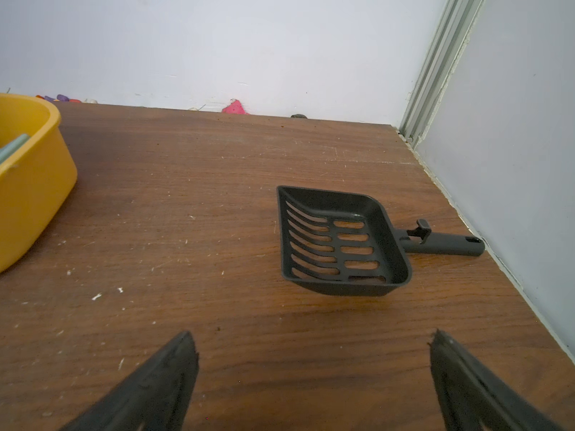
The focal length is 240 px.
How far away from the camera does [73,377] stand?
0.518 ft

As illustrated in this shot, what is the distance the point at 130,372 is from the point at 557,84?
0.481 m

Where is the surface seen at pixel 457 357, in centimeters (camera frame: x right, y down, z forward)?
(5.8, 4.5, 7.8)

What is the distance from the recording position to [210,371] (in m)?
0.163

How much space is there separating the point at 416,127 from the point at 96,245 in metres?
0.483

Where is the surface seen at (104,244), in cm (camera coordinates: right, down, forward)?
(-15.4, 2.3, 22.0)

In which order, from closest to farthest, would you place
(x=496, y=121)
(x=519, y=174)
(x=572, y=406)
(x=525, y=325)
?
(x=572, y=406) < (x=525, y=325) < (x=519, y=174) < (x=496, y=121)

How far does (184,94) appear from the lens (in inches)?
15.63

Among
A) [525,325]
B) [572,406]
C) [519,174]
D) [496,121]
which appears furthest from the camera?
[496,121]

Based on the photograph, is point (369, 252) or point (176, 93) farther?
point (176, 93)

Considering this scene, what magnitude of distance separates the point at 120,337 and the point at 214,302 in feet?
0.198

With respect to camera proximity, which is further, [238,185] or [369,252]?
[238,185]

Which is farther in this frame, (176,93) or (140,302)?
(176,93)

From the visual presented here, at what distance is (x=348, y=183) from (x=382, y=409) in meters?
0.226

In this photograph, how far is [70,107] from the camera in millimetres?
382

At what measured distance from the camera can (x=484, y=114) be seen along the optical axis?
0.352m

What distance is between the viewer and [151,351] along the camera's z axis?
169 millimetres

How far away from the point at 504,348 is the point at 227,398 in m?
0.214

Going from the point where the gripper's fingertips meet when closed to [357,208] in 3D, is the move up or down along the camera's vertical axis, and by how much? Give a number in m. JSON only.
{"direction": "up", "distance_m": 0.057}

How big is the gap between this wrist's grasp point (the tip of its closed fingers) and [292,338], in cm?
9.0

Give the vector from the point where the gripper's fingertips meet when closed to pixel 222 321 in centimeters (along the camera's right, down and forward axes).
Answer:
(-5.6, 2.3, 8.9)

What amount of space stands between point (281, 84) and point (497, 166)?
34.5 centimetres

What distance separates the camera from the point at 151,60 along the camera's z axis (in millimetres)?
368

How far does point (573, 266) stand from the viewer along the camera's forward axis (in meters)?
0.229

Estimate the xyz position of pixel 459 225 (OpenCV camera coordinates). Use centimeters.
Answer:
(20.7, 1.1, 27.2)

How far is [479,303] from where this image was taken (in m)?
0.207

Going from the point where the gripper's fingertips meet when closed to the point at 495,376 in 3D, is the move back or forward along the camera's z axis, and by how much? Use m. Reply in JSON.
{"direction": "back", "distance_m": 0.029}
